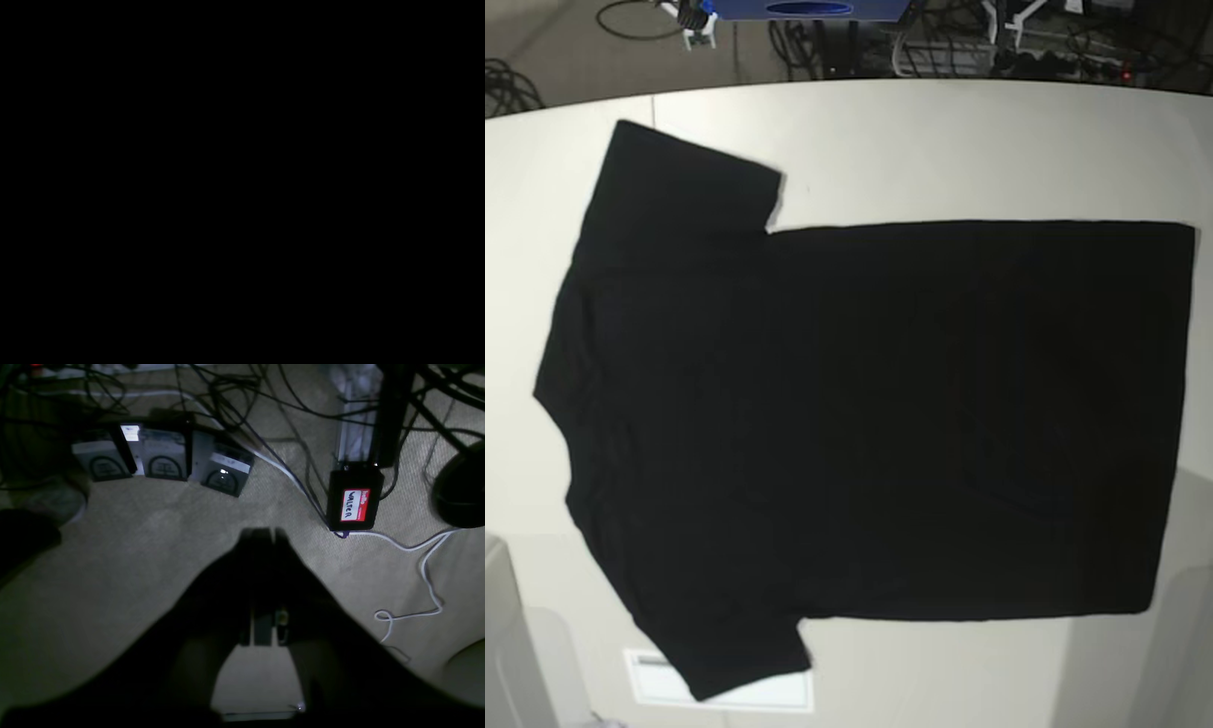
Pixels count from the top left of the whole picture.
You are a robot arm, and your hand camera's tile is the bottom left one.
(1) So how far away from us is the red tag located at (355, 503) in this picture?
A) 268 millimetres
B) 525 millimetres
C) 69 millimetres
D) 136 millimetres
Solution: B
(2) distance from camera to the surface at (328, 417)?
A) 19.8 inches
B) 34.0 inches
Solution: A
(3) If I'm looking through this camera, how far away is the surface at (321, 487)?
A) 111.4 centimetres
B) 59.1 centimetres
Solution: B
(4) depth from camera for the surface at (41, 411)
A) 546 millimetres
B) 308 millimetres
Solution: A
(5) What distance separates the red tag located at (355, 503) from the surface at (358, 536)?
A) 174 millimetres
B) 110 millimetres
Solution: A
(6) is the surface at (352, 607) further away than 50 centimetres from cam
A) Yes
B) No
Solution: A
